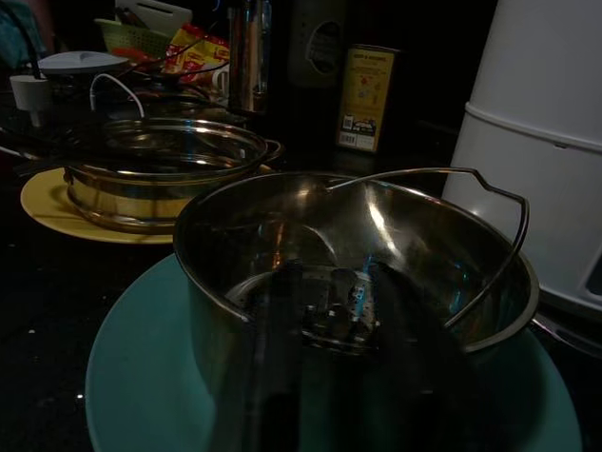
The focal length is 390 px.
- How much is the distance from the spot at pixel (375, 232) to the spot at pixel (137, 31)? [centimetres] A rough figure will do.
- roughly 106 centimetres
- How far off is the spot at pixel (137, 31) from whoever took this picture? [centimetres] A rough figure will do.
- roughly 101 centimetres
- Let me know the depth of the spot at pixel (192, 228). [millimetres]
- roughly 167 millimetres
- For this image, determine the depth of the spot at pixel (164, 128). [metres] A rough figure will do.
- roughly 0.37 metres
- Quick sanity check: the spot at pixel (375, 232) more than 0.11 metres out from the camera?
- yes
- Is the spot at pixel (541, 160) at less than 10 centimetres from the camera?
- no
